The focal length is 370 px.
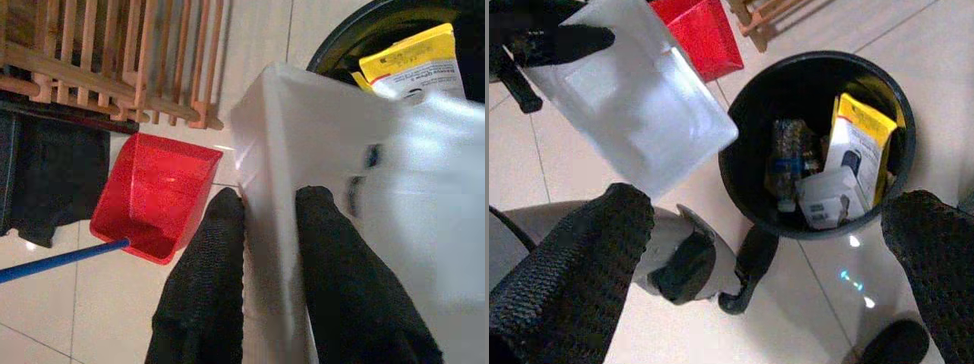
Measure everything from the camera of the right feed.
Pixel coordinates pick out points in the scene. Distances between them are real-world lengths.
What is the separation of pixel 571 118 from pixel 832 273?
507 millimetres

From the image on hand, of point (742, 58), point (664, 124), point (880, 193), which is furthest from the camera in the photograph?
point (742, 58)

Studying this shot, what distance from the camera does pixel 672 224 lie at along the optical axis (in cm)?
39.9

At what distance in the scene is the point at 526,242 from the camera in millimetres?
241

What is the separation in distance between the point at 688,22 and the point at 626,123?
2.081 ft

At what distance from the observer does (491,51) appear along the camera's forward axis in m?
0.24

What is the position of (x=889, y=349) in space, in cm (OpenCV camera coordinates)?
(24.9, 26.4, 58.6)

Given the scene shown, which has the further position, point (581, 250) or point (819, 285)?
point (819, 285)

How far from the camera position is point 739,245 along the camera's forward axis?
2.413 feet

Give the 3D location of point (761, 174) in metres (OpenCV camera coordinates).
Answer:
(0.051, -0.013, 0.643)

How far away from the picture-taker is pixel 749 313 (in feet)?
2.31

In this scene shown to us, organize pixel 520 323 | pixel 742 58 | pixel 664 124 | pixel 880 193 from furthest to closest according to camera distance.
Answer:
pixel 742 58 > pixel 880 193 > pixel 664 124 > pixel 520 323

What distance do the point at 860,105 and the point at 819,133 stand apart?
127mm

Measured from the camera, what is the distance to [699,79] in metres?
0.32

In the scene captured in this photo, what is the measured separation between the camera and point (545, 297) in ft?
0.20

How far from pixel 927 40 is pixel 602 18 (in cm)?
62.0

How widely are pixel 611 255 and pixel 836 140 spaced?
1.783ft

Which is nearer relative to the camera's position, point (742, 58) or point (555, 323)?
point (555, 323)

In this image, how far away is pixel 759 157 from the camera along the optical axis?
25.23 inches

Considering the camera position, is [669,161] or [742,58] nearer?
[669,161]

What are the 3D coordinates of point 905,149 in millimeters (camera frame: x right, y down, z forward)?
(226, -42, 473)

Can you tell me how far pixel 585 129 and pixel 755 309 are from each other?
0.50 meters

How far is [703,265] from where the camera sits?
412mm
